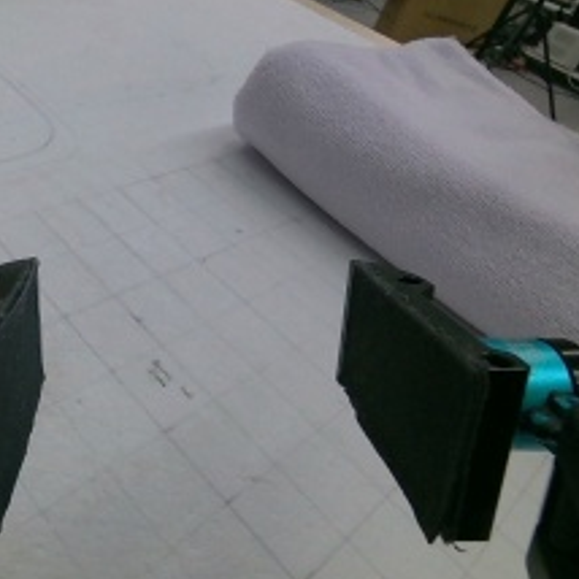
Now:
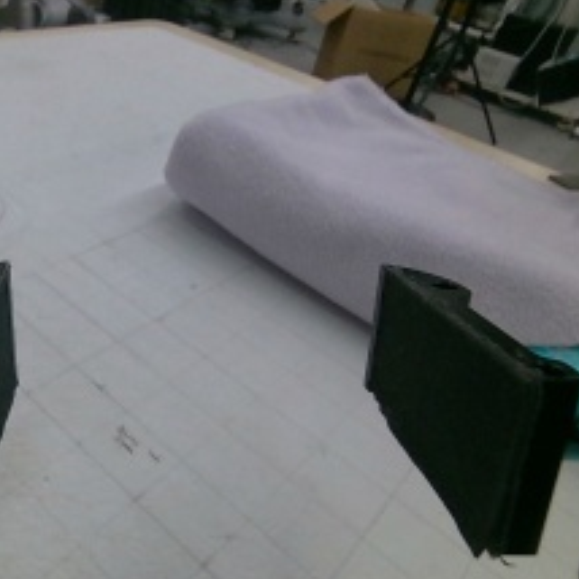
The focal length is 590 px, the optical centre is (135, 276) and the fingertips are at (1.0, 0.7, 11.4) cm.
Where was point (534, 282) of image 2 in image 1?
out of view
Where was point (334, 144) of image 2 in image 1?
[414, 104]
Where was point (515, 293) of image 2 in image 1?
out of view
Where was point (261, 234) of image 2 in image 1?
[319, 184]
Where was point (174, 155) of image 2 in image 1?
[243, 95]
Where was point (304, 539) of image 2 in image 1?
[329, 490]
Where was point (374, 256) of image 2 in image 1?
[439, 217]
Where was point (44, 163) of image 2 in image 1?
[96, 92]
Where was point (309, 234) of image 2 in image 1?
[373, 189]
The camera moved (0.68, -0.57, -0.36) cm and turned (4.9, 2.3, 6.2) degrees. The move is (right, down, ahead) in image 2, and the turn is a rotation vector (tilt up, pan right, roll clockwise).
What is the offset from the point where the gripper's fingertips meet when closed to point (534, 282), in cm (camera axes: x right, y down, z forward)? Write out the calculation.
Same point in image 1: out of view, so can't triangulate
Depth by eye ~ 19.5 cm
Right of the camera = (x - centre x) * depth / focal length = (534 - 135) * 19.5 / 590 = 13.2 cm
Down from the camera = (y - centre y) * depth / focal length = (282 - 276) * 19.5 / 590 = 0.2 cm
From the fingertips = (right, down, depth) - fingertips = (13.2, 0.2, 19.5) - (1.0, 0.7, 11.4) = (12.2, -0.5, 8.1) cm
Would the fingertips close on that exact spot? no
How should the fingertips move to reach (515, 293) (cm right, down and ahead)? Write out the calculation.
Same point in image 1: out of view, so can't triangulate
Depth by eye ~ 19.8 cm
Right of the camera ~ 12.9 cm
Down from the camera ~ 0.6 cm
From the fingertips = (right, down, depth) - fingertips = (12.9, 0.6, 19.8) - (1.0, 0.7, 11.4) = (11.9, -0.1, 8.4) cm
Would the fingertips close on that exact spot? no
